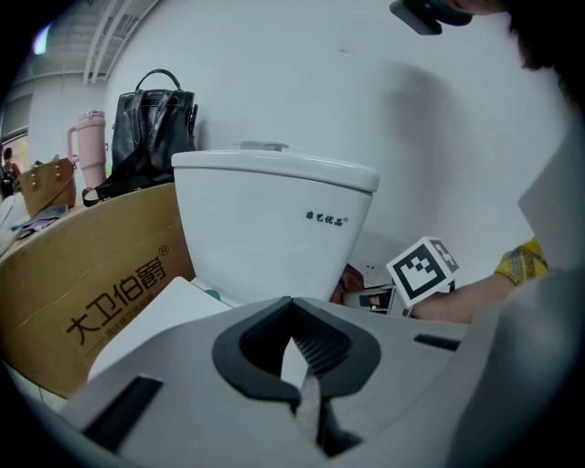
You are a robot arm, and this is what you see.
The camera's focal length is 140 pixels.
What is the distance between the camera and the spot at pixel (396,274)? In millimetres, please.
151 millimetres.
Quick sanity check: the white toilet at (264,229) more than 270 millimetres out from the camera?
No.
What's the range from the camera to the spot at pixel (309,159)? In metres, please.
0.139 metres.
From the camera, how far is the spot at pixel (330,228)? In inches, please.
6.4 inches.
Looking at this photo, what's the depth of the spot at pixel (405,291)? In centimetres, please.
13.4 centimetres.
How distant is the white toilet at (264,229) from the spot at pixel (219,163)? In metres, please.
0.115 metres.
